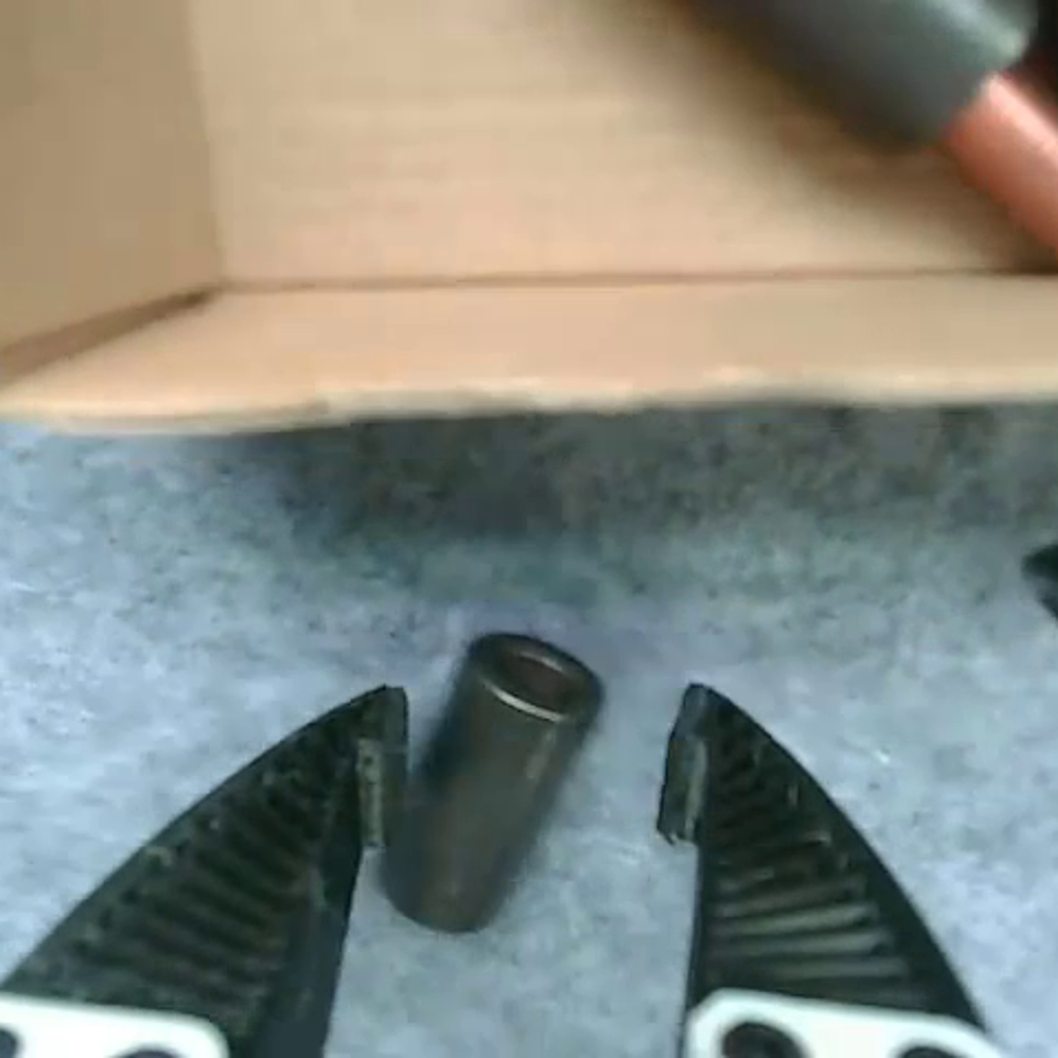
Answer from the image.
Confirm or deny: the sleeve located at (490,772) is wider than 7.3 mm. yes
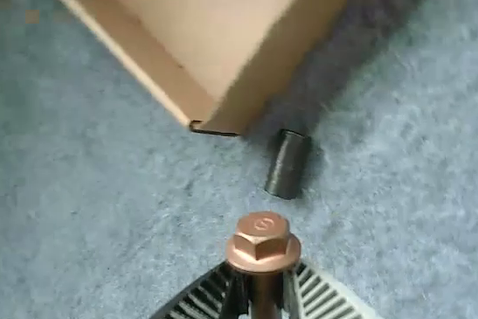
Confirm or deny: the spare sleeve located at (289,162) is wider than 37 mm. no
